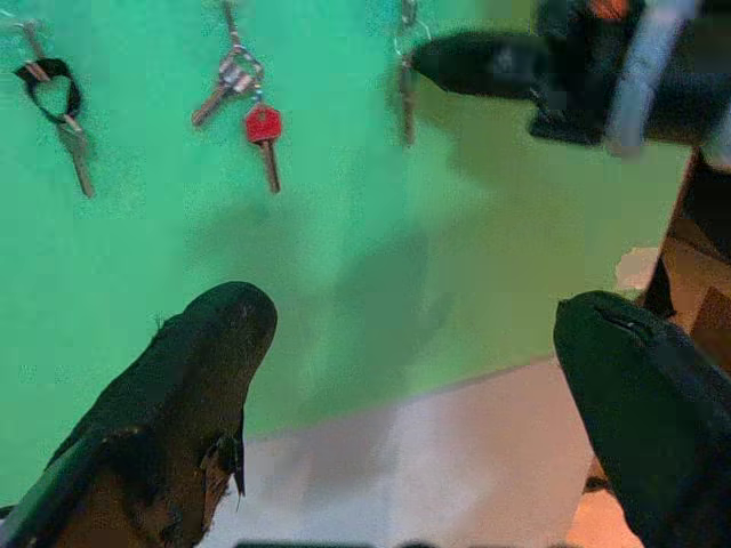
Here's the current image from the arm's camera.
camera-nearest of the spot at pixel <696, 121> and the spot at pixel <484, 196> - The spot at pixel <696, 121>
the spot at pixel <484, 196> to the spot at pixel <174, 75> straight line - 20 cm
depth at the spot at pixel <263, 145> - 25 cm
